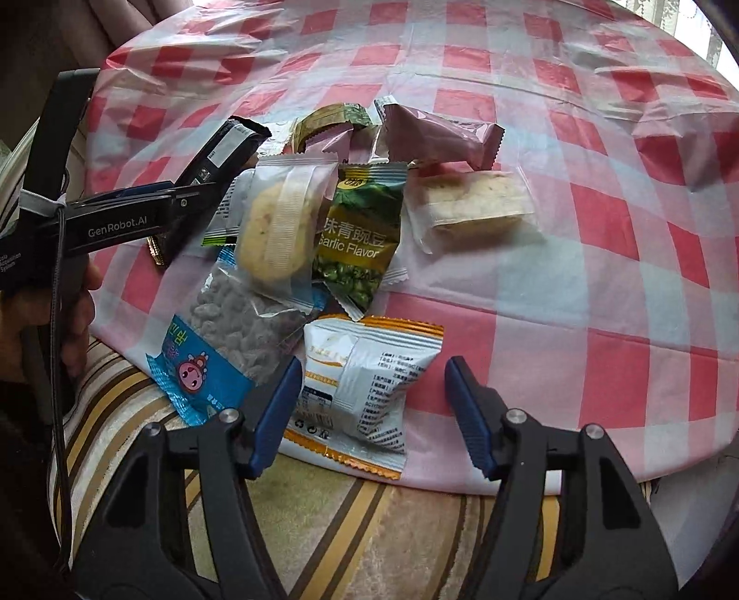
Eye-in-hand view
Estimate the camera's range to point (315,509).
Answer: approx. 8.6 centimetres
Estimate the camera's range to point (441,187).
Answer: approx. 15.2 centimetres
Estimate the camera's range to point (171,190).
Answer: approx. 13.5 centimetres
